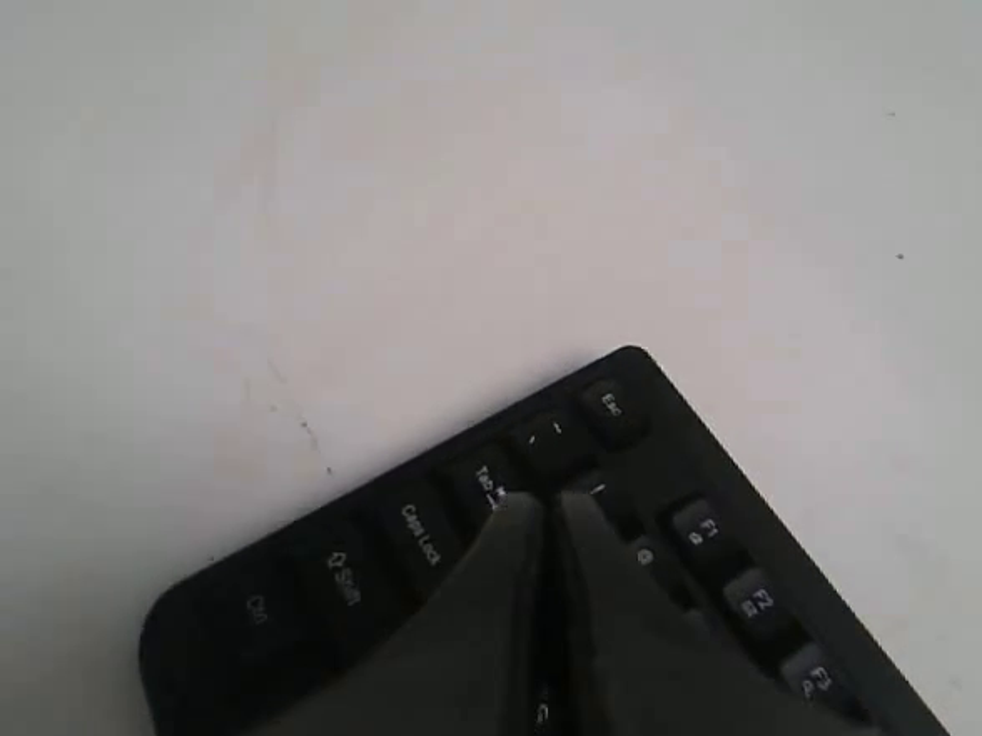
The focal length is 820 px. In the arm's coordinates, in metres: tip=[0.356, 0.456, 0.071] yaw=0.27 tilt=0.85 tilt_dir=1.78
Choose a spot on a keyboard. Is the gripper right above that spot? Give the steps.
Keyboard: pixel (336, 584)
Going straight down, the gripper lands at: (505, 678)
Gap right in the picture ≈ -0.039 m
Gap up in the picture ≈ 0.016 m
Picture right, in the arm's axes = (cos(yaw), sin(yaw)) = (cos(0.27), sin(0.27)) = (0.964, 0.267)
Picture up, in the arm's axes = (-sin(yaw), cos(yaw)) = (-0.267, 0.964)
Move = gap right × picture right + gap up × picture up = -0.039 × (0.964, 0.267) + 0.016 × (-0.267, 0.964) = (-0.042, 0.005) m
New position = tip + move = (0.356, 0.456) + (-0.042, 0.005) = (0.314, 0.461) m
Length of the move = √((-0.042)² + 0.005²) = 0.042 m
Lined up (within 0.02 m)? 0.042 ≥ 0.02, so no
